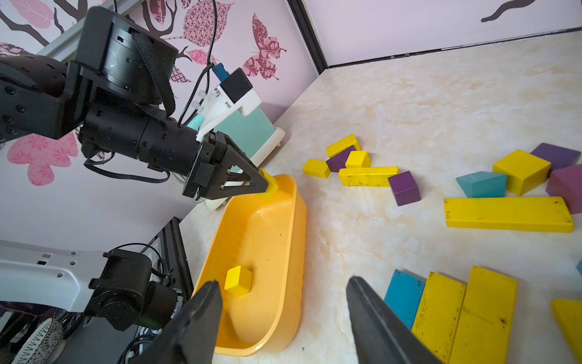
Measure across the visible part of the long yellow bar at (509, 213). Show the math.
Real size ≈ 3.1 cm
Edge pixels: (509, 197), (509, 229)
Size in pixels = 229 - 197 = 32 px
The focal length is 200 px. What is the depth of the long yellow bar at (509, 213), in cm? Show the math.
Depth = focal length * real size / size in pixels = 200 * 3.1 / 32 = 19.4 cm
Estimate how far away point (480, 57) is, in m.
0.380
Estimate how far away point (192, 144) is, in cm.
23.9
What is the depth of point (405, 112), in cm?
39.6
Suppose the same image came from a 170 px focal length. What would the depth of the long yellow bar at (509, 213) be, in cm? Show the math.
Depth = focal length * real size / size in pixels = 170 * 3.1 / 32 = 16.5 cm
